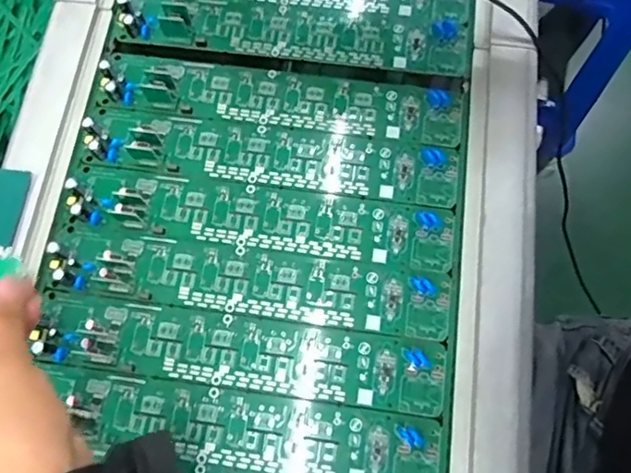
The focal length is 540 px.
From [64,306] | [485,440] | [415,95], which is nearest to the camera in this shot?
[485,440]

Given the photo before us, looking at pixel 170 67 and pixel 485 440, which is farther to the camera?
pixel 170 67

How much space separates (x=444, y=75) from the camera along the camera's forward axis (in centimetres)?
42.2

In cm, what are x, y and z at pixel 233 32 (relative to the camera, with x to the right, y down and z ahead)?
(-6.6, -16.4, 43.6)

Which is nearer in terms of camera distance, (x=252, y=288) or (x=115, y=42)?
(x=252, y=288)

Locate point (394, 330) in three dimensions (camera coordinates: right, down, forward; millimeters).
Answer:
(53, 63, 367)

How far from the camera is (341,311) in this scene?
1.217 ft

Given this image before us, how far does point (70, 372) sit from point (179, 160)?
16.5cm

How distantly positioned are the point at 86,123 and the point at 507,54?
0.319m

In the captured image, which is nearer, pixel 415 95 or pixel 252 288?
pixel 252 288

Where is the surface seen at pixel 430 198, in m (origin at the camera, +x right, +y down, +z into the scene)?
(0.084, -0.028, 0.395)

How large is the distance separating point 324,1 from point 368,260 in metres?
0.220

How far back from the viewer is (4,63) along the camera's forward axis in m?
0.520

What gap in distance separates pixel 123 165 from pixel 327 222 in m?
0.157

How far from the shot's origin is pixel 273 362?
0.362 metres

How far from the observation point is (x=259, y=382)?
1.173ft

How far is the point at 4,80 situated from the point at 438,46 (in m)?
0.402

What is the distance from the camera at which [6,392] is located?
230 millimetres

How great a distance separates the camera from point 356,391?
13.96 inches

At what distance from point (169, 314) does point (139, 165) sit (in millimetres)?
114

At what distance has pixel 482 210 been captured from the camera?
1.220 feet

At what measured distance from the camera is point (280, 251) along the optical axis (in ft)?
1.256

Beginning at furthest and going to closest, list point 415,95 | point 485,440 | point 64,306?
1. point 415,95
2. point 64,306
3. point 485,440
